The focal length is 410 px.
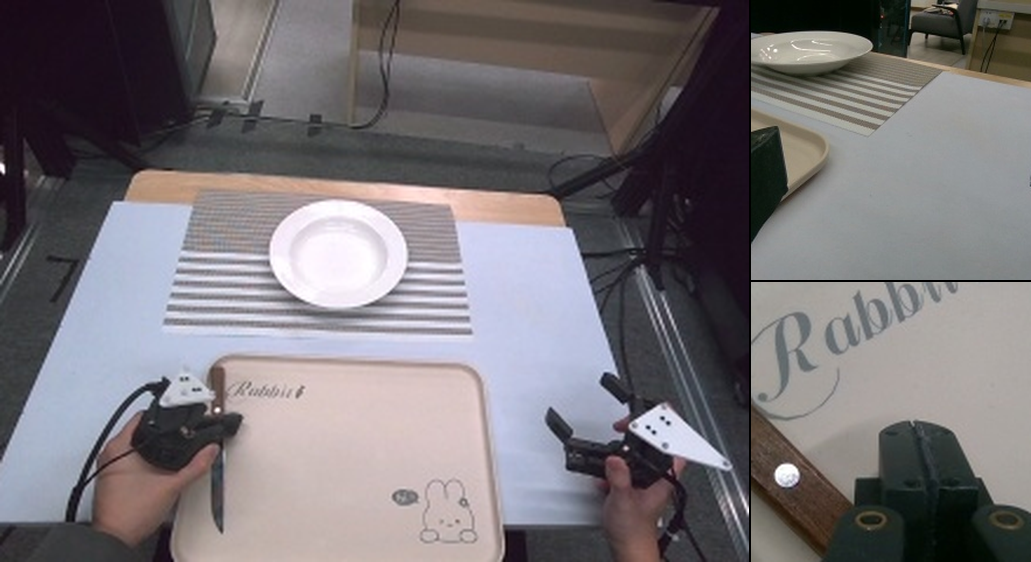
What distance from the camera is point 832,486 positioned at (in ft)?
0.35

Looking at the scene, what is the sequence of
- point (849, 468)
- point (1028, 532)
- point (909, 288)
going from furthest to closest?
point (909, 288) > point (849, 468) > point (1028, 532)

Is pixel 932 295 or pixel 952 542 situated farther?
pixel 932 295

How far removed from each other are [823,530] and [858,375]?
0.05 meters

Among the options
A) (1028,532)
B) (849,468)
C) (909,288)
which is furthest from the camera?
(909,288)

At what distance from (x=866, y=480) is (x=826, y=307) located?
67 mm

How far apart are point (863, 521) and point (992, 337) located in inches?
3.64

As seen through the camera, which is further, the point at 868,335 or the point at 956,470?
the point at 868,335

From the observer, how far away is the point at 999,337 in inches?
5.64

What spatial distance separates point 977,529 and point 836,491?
0.05 m

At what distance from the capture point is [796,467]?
0.347 ft

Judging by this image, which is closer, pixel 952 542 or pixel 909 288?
pixel 952 542

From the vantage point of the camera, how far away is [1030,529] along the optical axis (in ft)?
0.23

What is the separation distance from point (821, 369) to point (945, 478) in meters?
0.06

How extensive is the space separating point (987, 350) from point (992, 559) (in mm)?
90

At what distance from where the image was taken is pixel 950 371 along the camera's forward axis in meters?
0.13

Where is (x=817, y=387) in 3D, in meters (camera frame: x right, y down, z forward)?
(-0.022, -0.010, 0.121)

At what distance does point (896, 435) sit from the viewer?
0.316ft

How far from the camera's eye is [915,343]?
13.5 cm

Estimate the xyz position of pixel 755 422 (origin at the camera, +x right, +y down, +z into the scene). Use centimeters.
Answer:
(-3.6, 0.0, 10.6)

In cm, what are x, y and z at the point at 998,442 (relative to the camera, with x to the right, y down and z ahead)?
(3.3, 0.6, 12.6)

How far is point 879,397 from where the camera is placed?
0.406ft

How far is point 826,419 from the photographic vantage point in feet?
0.38
